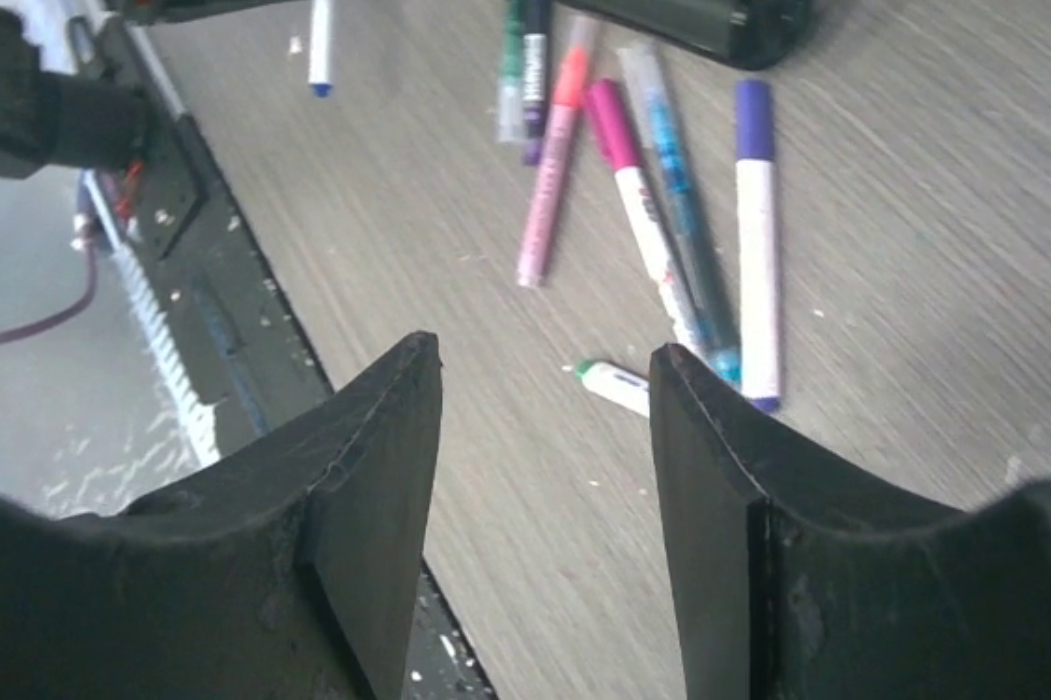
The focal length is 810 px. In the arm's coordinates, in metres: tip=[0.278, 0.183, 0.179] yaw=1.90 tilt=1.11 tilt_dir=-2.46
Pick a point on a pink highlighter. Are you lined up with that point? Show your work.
Pink highlighter: pixel (581, 38)
Going straight down, the gripper lands at: (818, 361)
Error right in the picture ~ -0.092 m
Error up in the picture ~ 0.137 m
Picture right, in the arm's axes = (cos(yaw), sin(yaw)) = (cos(1.90), sin(1.90)) = (-0.323, 0.946)
Picture up, in the arm's axes = (-sin(yaw), cos(yaw)) = (-0.946, -0.323)
Move = error right * picture right + error up * picture up = -0.092 * (-0.323, 0.946) + 0.137 * (-0.946, -0.323) = (-0.100, -0.131) m
New position = tip + move = (0.278, 0.183) + (-0.100, -0.131) = (0.178, 0.052) m
Distance to move = sqrt((-0.100)**2 + (-0.131)**2) = 0.165 m
Lined up (within 0.02 m)? 0.165 >= 0.02, so no
